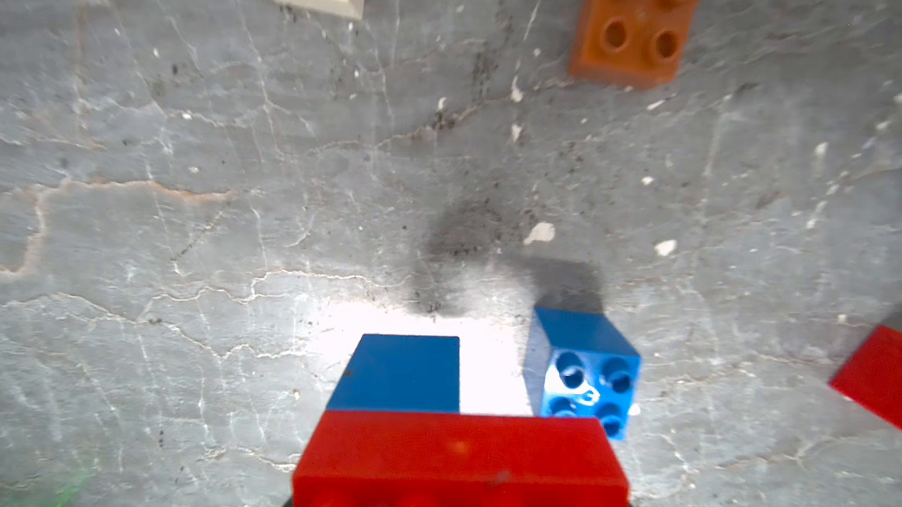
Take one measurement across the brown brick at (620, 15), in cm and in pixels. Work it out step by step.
Real size ≈ 3.4 cm
Edges: (582, 8), (689, 30)
Size in pixels = √((689 - 582)² + (30 - 8)²) = 109 px
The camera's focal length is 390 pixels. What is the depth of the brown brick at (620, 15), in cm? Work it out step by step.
Depth = focal length · real size / size in pixels = 390 · 3.4 / 109 = 12.2 cm
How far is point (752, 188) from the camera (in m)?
0.155
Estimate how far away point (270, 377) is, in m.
0.181
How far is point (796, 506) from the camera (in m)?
0.194
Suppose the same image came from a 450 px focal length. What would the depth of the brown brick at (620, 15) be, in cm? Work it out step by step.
Depth = focal length · real size / size in pixels = 450 · 3.4 / 109 = 14.0 cm
